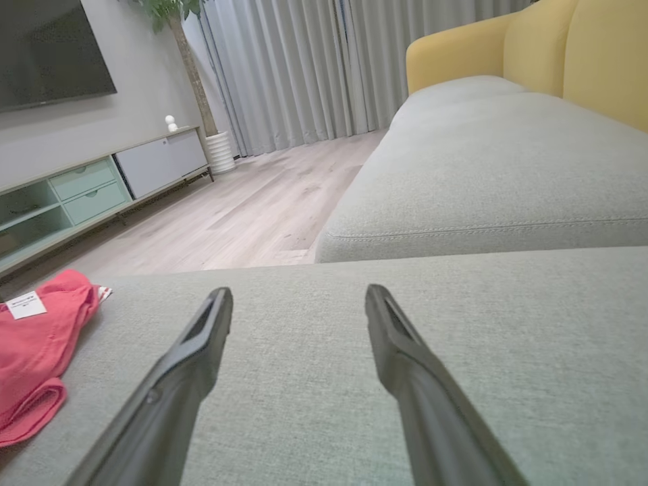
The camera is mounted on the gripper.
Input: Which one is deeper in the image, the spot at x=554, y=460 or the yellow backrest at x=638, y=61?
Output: The yellow backrest at x=638, y=61
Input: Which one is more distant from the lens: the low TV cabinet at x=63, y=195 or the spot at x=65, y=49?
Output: The spot at x=65, y=49
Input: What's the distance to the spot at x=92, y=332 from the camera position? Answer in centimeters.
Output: 30.6 cm
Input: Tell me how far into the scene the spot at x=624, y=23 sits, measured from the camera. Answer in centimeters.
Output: 79.5 cm
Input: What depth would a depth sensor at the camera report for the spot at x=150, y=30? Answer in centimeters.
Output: 287.7 cm
